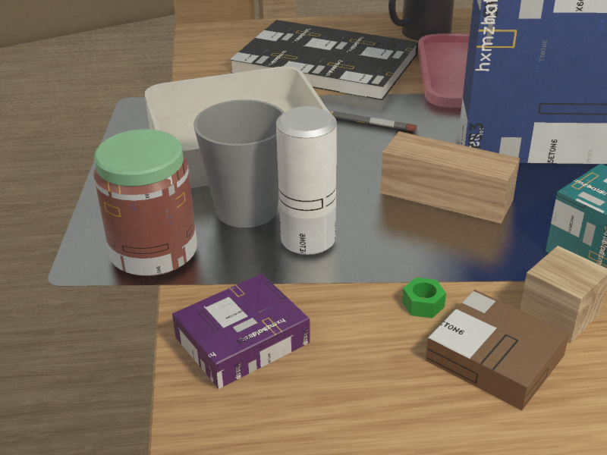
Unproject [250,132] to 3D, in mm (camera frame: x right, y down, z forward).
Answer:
(-54, -96, 830)

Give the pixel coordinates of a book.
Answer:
[330,57]

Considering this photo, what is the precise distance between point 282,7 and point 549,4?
4.476 ft

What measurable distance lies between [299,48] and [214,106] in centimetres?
34.3

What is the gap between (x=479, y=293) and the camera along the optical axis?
689mm

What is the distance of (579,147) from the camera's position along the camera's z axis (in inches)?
34.99

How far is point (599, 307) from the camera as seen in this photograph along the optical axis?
697mm

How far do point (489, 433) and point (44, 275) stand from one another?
5.717 feet

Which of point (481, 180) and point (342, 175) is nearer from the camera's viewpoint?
point (481, 180)

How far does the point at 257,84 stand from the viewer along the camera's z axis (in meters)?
1.01

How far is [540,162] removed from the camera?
90.3 cm

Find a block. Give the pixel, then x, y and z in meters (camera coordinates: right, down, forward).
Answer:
(449, 176), at (0.144, -0.051, 0.810)

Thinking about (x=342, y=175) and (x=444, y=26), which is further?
(x=444, y=26)

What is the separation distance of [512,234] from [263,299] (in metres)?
0.27

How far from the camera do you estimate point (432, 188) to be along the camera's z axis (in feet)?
2.71

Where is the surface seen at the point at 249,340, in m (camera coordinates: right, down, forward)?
(-0.043, 0.089, 0.646)

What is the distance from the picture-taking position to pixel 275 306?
26.69 inches

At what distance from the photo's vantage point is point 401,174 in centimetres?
83.5

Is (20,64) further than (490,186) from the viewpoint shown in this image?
Yes
